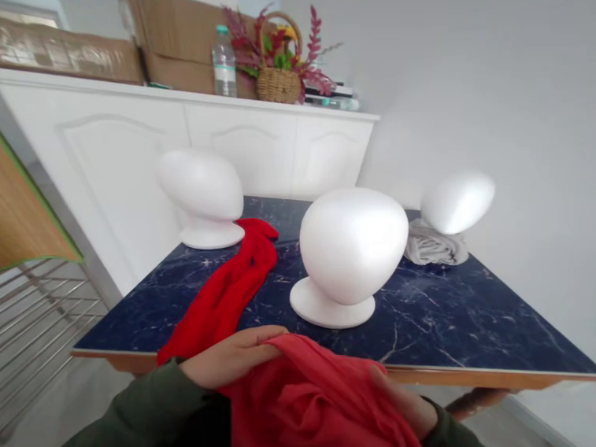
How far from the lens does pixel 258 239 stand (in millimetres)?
670

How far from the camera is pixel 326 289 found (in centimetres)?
33.3

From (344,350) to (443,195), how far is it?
0.52m

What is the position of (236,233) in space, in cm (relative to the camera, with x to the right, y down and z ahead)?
(-16.0, 3.7, 66.1)

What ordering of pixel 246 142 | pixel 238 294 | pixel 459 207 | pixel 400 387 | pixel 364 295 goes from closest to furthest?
1. pixel 400 387
2. pixel 364 295
3. pixel 238 294
4. pixel 459 207
5. pixel 246 142

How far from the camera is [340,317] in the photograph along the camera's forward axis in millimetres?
392

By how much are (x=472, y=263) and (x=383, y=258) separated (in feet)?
1.64

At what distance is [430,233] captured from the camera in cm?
63.9

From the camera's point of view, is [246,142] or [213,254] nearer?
[213,254]

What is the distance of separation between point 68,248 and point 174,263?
59.4cm

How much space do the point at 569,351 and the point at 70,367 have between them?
1.76 m

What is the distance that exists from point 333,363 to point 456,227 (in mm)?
538

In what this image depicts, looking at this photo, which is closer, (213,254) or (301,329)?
(301,329)

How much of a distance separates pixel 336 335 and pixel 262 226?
44.3 cm

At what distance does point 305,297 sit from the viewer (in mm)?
433

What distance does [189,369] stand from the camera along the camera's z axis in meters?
0.22

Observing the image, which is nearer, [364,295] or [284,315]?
[364,295]

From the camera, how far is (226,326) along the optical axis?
386 mm

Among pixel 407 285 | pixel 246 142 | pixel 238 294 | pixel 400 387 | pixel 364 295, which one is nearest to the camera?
pixel 400 387

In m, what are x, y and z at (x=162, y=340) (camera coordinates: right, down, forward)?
(-0.201, 0.230, 0.355)

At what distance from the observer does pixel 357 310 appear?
40.0cm

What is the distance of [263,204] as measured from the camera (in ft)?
3.07

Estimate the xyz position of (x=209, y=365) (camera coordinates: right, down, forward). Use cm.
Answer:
(-8.5, 18.1, 22.4)
